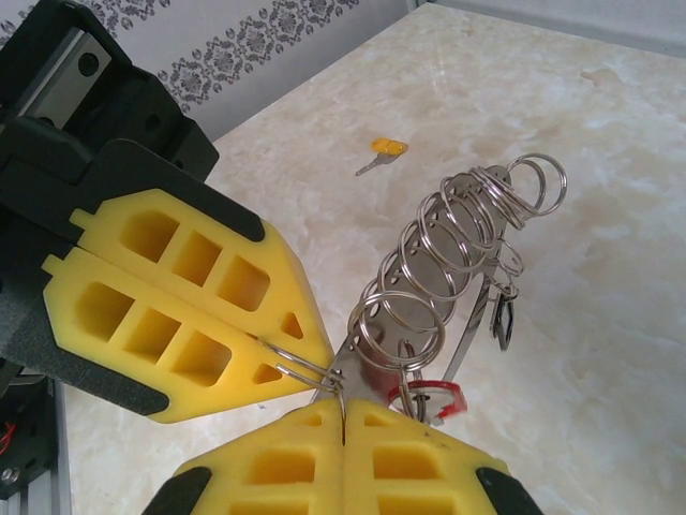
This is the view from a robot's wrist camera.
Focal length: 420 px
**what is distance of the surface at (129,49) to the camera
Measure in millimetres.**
Estimated at 581 mm.

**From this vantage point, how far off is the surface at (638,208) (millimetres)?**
Roughly 337 mm from the viewpoint.

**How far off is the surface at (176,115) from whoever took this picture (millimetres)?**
That's 136 mm.

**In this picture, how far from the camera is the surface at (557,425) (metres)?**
I'd estimate 0.264 m.

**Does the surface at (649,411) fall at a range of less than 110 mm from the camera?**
No

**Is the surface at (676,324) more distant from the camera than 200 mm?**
Yes

